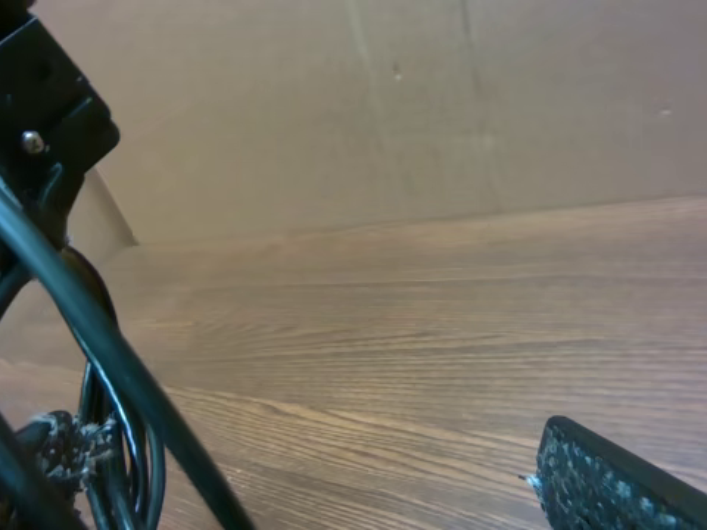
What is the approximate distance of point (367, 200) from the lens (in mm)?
779

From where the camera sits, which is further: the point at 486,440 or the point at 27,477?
the point at 486,440

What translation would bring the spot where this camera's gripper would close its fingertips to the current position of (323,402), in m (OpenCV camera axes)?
(-0.024, 0.107, 0.396)

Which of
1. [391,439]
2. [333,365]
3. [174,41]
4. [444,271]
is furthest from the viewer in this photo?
[174,41]

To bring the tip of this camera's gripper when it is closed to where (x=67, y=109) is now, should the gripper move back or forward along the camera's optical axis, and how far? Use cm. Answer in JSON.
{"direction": "forward", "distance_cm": 6.6}

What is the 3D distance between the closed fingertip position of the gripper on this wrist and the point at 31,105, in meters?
0.145

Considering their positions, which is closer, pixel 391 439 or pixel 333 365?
pixel 391 439

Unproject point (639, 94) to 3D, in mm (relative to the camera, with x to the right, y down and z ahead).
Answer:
(324, -193, 563)

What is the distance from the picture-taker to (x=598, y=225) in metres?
0.606

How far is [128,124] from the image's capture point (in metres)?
0.886

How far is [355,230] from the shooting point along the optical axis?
2.612 ft

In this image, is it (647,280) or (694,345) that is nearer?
(694,345)

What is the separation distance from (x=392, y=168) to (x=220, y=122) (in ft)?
1.023

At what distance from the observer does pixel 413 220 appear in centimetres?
76.4

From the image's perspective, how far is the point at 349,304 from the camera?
0.622 meters

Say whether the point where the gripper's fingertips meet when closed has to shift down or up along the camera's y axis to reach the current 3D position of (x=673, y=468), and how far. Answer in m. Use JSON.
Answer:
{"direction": "down", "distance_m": 0.105}

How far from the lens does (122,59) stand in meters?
0.806

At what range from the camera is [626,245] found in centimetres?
56.0

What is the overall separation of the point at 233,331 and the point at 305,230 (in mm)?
271

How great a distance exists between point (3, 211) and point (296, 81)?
2.234 feet

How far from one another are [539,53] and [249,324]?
0.497 m

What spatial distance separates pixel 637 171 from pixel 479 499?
456 millimetres

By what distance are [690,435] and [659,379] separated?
0.179 feet

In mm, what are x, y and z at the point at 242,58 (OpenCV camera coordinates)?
(-171, -318, 720)

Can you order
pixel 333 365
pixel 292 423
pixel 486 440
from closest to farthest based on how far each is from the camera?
pixel 486 440 < pixel 292 423 < pixel 333 365

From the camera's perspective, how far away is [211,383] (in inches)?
22.44

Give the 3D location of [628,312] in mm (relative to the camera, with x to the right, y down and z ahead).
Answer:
(260, 46, 474)
